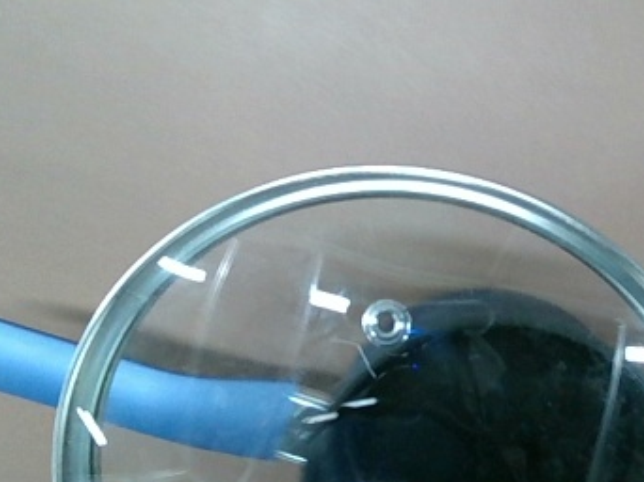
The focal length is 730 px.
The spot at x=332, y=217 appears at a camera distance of 28.5 cm.
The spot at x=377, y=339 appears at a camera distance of 19.4 cm.
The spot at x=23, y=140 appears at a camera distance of 39.9 cm.
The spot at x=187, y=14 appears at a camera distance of 37.7 cm.
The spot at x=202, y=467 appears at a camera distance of 27.6 cm.
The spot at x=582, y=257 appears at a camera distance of 17.5 cm.
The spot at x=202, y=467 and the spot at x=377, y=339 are 11.7 cm apart.
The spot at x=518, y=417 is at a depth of 18.2 cm.
